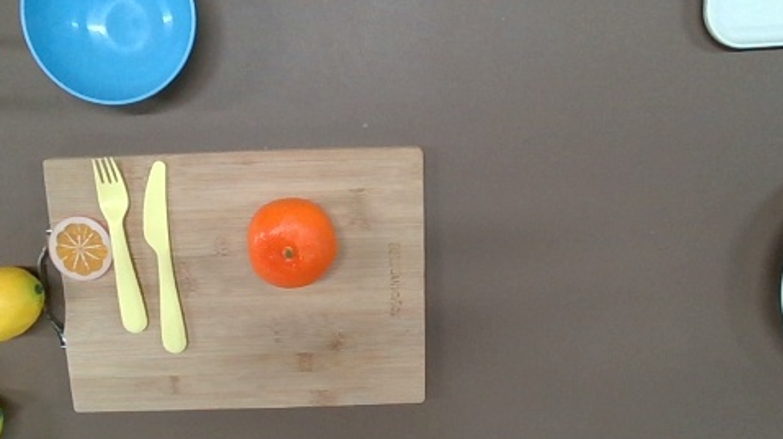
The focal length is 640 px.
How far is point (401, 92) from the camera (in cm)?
55.0
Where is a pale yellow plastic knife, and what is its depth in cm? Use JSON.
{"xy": [157, 227], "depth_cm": 55.5}
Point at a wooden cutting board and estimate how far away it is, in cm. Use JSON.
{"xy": [335, 341], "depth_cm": 58.0}
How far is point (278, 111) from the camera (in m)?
0.552
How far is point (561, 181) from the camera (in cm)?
56.6
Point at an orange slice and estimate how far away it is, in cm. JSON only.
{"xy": [77, 243], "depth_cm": 55.6}
